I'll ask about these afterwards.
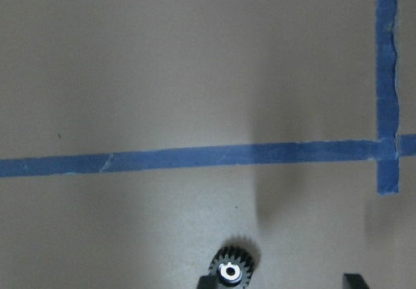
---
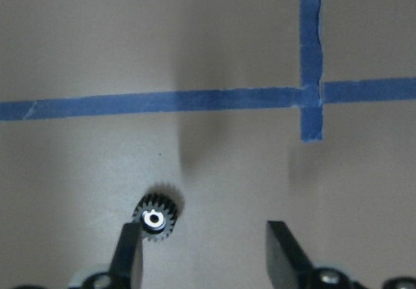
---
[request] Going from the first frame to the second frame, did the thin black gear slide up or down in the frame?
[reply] Up
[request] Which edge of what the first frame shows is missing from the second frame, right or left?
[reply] Left
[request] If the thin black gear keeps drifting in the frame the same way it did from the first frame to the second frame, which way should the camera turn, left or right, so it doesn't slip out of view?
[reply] Left
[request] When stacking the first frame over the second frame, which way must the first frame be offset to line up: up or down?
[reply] Up
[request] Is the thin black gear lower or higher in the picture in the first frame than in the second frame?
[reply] Lower
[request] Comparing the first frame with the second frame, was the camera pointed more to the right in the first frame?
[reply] No
